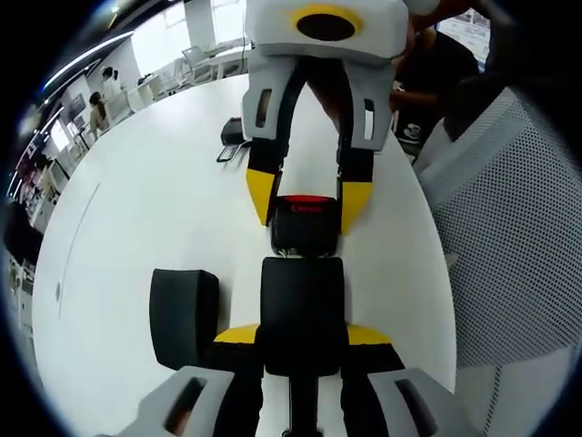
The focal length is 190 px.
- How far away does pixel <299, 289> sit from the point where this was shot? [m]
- 0.109 meters, roughly.
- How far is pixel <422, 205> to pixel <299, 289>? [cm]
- 16.4 centimeters or so.
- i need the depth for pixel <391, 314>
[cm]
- It's 13.1 centimeters away.
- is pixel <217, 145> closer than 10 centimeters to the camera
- no
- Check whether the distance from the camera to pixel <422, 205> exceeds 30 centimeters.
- no
